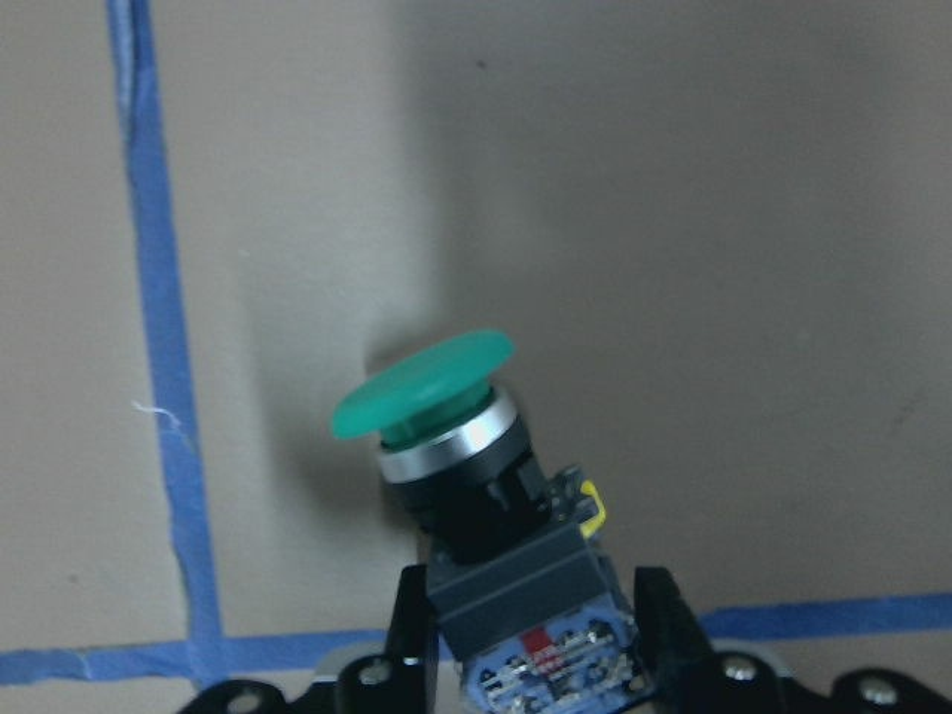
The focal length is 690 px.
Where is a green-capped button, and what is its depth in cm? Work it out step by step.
Pixel: (438, 387)
Endpoints: (344, 438), (513, 348)
Size in the image = √((513 − 344)² + (438 − 348)²) = 191 px
Real size ≈ 3.7 cm
Depth = focal length × real size ÷ size in the image = 690 × 3.7 ÷ 191 = 13.4 cm
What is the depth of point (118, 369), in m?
0.165
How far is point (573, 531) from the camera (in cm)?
12.5
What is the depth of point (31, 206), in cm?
15.9
